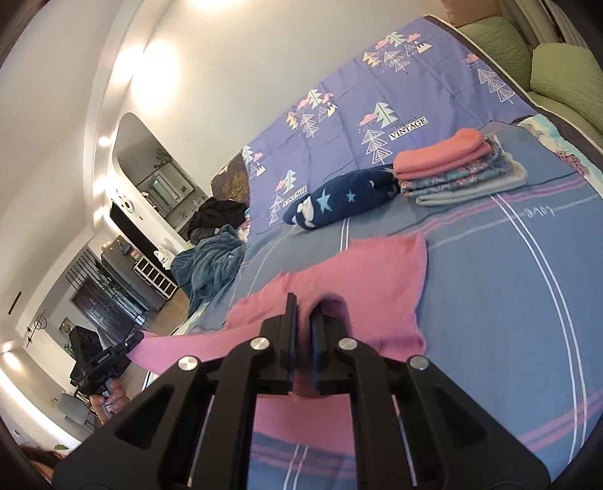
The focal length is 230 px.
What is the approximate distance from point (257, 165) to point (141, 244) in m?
3.429

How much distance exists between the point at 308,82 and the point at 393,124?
27.10 inches

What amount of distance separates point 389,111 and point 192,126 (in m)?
1.548

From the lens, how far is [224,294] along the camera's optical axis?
106.0 centimetres

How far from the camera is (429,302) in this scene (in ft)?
0.809

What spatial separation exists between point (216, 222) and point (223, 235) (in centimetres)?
23.1

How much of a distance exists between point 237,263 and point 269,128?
880 millimetres

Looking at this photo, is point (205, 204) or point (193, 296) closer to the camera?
point (193, 296)

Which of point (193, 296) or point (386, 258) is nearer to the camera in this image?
point (386, 258)

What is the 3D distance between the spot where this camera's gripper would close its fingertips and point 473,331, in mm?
195

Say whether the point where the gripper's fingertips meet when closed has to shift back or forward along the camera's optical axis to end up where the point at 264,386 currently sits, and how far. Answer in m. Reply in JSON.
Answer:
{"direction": "back", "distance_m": 0.059}

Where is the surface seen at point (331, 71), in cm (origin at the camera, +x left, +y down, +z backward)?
(-16.7, -97.5, -108.0)

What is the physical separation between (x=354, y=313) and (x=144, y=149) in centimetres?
424.0

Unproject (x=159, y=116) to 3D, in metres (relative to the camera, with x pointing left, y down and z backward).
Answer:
(1.314, -1.135, -1.619)

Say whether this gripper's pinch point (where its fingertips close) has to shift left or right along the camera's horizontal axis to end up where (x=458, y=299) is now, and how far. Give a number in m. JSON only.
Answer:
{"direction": "right", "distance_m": 0.181}

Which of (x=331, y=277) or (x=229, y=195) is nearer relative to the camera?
(x=331, y=277)

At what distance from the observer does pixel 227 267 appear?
109.5cm

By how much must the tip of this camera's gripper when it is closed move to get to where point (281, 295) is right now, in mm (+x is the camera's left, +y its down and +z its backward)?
(44, 81, -351)

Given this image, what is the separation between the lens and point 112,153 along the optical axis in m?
2.229

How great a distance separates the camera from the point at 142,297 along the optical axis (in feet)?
12.163

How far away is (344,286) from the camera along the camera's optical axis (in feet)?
1.211

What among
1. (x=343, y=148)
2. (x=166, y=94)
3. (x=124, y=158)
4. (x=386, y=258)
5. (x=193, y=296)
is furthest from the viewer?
(x=124, y=158)

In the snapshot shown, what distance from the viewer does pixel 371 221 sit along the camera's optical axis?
46.9 centimetres

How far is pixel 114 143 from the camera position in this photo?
2110 mm

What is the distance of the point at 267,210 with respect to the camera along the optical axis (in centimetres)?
126.4

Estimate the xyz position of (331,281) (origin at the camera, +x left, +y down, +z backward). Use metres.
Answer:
(-0.051, 0.074, -0.402)

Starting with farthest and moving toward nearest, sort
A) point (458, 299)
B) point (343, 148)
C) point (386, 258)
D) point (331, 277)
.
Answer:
point (343, 148)
point (331, 277)
point (386, 258)
point (458, 299)
